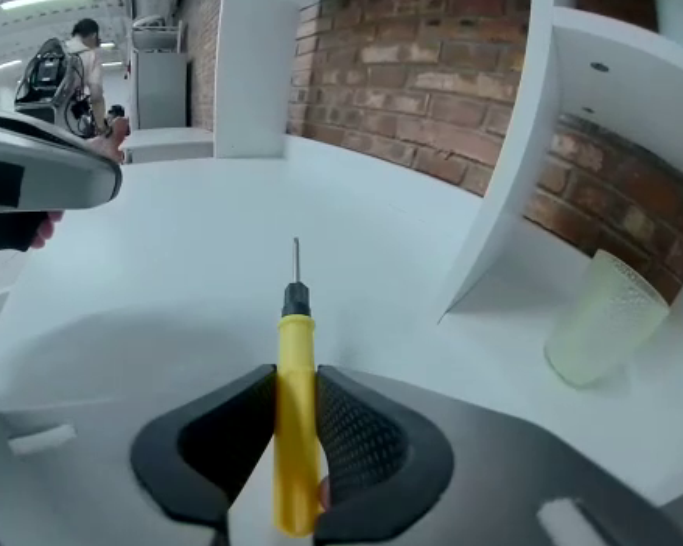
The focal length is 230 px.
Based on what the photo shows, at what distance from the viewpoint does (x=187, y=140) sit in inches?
38.44

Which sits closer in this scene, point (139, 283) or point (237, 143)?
point (139, 283)

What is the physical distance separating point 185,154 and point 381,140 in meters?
1.04

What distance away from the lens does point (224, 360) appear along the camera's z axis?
0.443ft

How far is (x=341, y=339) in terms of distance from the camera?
17.4cm

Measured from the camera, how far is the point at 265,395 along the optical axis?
0.318ft

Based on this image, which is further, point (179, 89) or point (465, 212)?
point (179, 89)

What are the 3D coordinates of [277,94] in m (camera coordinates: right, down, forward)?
(-0.183, -0.565, 0.606)

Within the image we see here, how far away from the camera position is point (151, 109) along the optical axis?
154.7 cm

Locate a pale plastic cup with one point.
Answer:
(605, 319)

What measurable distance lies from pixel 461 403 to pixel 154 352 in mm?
212

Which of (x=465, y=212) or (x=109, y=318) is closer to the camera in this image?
(x=109, y=318)

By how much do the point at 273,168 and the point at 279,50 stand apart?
15.40 inches

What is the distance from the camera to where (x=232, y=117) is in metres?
0.56

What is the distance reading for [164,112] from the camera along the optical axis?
64.86 inches

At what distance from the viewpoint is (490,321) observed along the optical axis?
0.22 m

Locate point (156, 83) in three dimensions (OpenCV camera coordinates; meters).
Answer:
(-1.734, -1.866, 1.435)

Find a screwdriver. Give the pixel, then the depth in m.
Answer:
[297,403], 0.103 m

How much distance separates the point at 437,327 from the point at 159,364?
0.22 meters
